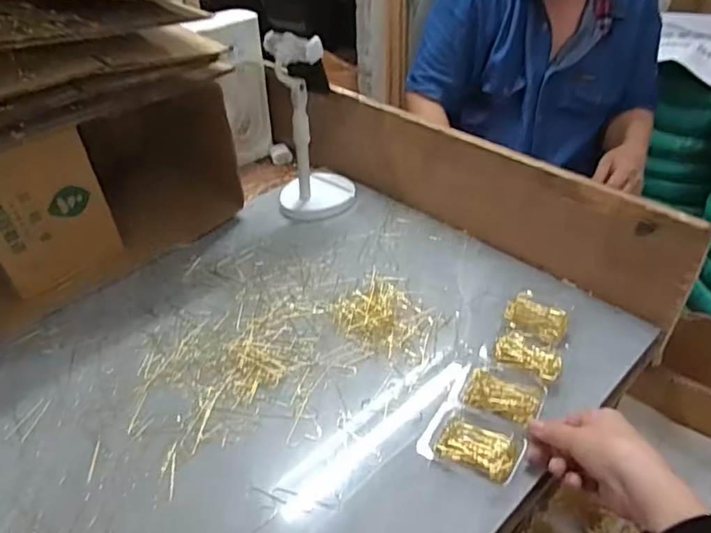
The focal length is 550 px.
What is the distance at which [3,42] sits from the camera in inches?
21.36

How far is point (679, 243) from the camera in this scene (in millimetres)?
598

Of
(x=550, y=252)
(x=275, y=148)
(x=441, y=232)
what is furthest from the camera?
(x=275, y=148)

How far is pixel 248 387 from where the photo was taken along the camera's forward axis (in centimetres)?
59.9

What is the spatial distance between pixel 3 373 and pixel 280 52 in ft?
1.707

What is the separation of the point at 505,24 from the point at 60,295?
0.976m

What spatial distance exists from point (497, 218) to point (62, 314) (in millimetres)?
595

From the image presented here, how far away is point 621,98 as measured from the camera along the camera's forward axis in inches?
47.98

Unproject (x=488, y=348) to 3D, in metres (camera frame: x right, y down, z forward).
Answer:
(0.149, 0.092, 0.622)

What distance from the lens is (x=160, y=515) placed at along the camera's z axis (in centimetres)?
49.1

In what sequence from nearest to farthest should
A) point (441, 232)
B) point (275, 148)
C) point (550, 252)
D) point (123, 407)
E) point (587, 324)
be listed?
point (123, 407) < point (587, 324) < point (550, 252) < point (441, 232) < point (275, 148)

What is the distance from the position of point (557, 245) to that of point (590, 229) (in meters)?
0.059

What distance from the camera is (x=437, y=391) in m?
0.579

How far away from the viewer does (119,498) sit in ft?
1.652

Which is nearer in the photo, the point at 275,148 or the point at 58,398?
the point at 58,398

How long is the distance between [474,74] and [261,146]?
0.482 m

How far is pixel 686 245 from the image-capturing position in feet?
1.949

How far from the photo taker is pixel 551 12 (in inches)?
44.30

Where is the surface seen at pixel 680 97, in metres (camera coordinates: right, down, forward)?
(0.959, -0.499, 1.628)

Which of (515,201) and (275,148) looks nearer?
(515,201)

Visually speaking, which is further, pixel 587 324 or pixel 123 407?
pixel 587 324

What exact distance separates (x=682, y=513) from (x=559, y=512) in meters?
0.328

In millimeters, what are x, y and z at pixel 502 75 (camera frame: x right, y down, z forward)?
(314, -407, 1178)
